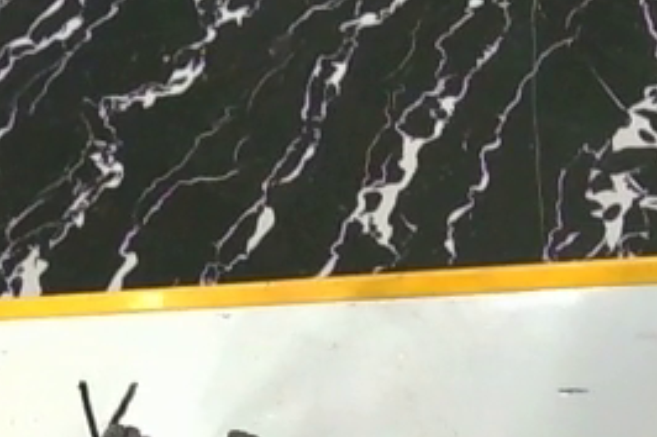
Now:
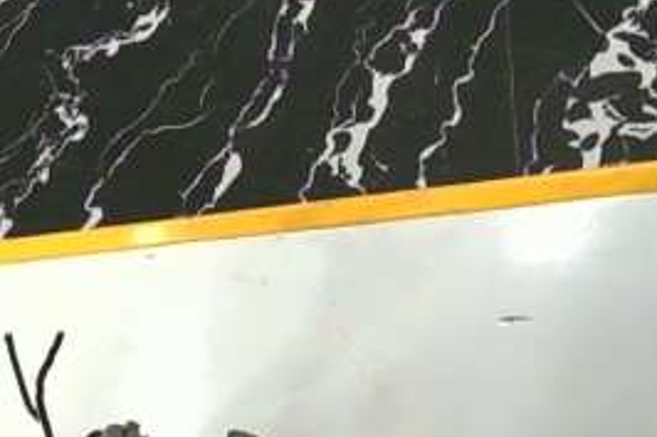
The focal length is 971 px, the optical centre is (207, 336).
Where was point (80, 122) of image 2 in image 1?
[115, 169]
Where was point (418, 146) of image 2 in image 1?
[447, 209]
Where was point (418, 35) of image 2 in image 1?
[448, 102]
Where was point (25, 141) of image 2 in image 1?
[61, 186]
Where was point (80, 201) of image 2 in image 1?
[115, 246]
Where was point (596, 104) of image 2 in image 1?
[618, 177]
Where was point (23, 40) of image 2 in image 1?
[60, 87]
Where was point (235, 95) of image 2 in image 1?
[269, 150]
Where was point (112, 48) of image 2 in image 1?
[148, 99]
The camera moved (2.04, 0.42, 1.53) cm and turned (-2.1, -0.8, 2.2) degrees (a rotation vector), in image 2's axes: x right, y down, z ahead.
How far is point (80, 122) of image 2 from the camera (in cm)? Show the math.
In image 1: (115, 169)
Lens distortion: small
With the camera's turn undone = (115, 169) rotated by (2.1, 0.8, -2.2) degrees = (121, 136)
Parallax in x = 121 - 80 = 41 px
Pixels from centre = 121 - 207 = -86 px
Depth = (focal length · move right - pixels from centre · move ahead) / parallax = (971 · 2.04 - (-86) · 1.53) / 41 = (1980.84 - (-131.58)) / 41 = 2112.42 / 41 = 51.5 cm
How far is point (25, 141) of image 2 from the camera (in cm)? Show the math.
In image 1: (61, 186)
Lens distortion: small
With the camera's turn undone = (61, 186) rotated by (2.1, 0.8, -2.2) degrees = (68, 155)
Parallax in x = 68 - 25 = 43 px
Pixels from centre = 68 - 207 = -139 px
Depth = (focal length · move right - pixels from centre · move ahead) / parallax = (971 · 2.04 - (-139) · 1.53) / 43 = (1980.84 - (-212.67)) / 43 = 2193.51 / 43 = 51.0 cm
